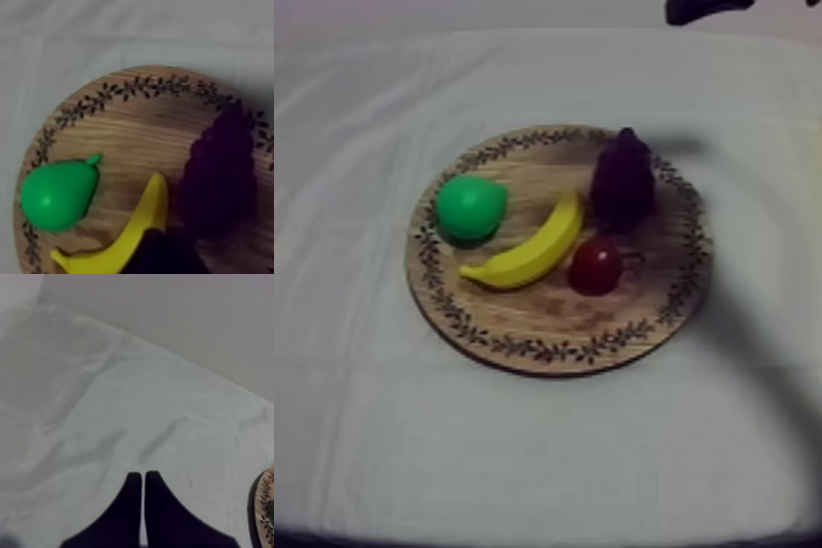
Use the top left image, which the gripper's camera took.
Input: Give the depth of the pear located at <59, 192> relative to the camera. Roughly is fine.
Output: Approximately 0.36 metres
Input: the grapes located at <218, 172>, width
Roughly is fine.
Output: Approximately 0.06 metres
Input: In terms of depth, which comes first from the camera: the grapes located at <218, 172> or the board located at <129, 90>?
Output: The grapes
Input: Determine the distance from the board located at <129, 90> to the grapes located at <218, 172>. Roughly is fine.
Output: Approximately 0.13 metres
